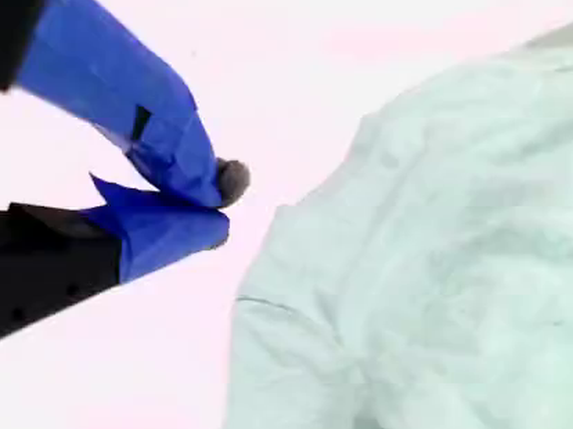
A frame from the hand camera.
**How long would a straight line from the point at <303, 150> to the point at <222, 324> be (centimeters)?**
In the real scene, the point at <303, 150> and the point at <222, 324> are separated by 11.0 centimeters, point to point.

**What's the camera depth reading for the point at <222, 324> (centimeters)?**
The image puts the point at <222, 324> at a depth of 23.5 centimeters.

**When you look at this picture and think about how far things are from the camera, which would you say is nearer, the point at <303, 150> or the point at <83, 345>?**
In this photo, of the point at <303, 150> and the point at <83, 345>, the one closer to the camera is the point at <83, 345>.

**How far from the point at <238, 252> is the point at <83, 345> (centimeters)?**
The distance of the point at <83, 345> from the point at <238, 252> is about 8.1 centimeters.

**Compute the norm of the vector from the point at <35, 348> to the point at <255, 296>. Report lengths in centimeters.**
From the point at <35, 348> to the point at <255, 296> it is 11.4 centimeters.

